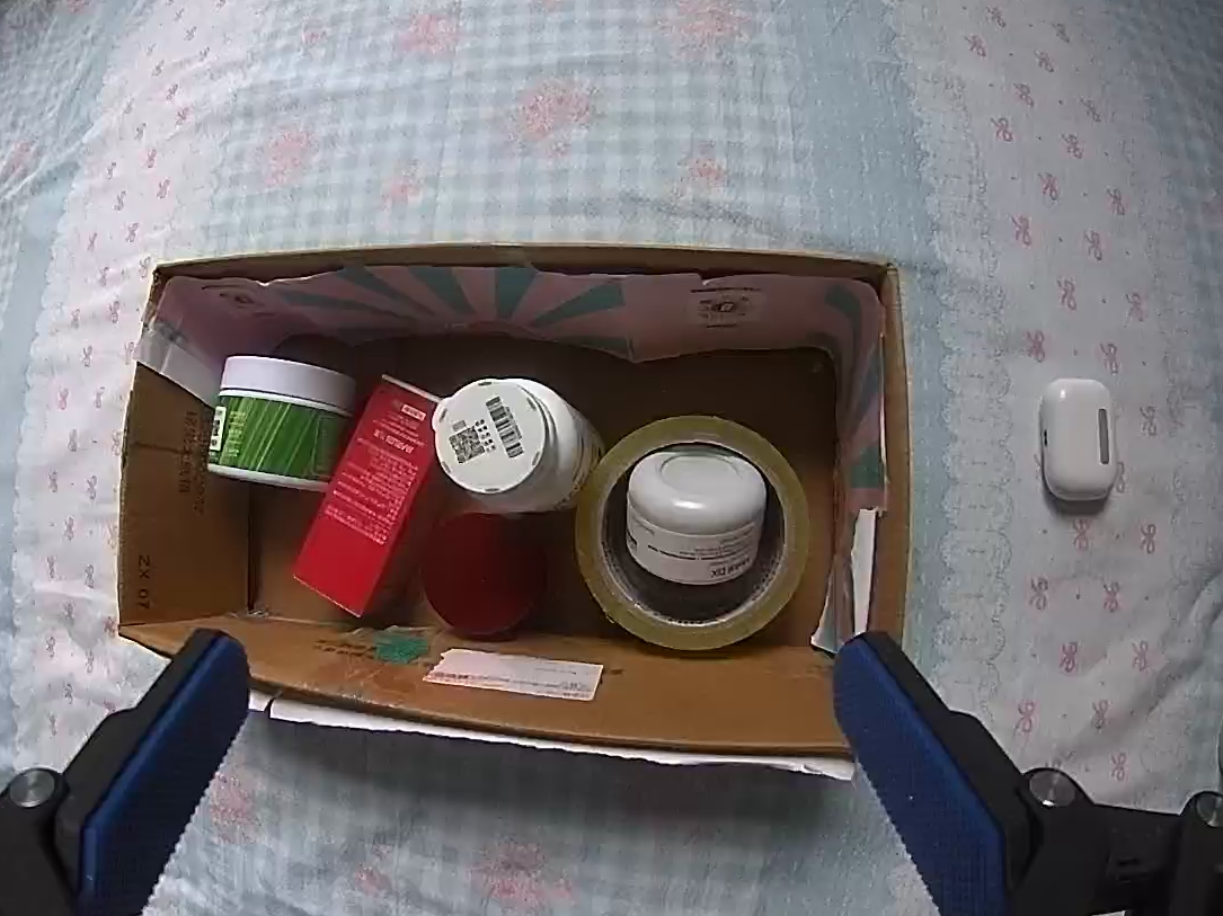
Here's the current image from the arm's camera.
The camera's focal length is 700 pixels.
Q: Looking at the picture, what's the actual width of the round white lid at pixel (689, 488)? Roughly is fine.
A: 54 millimetres
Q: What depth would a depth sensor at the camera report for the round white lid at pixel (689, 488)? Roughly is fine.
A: 259 millimetres
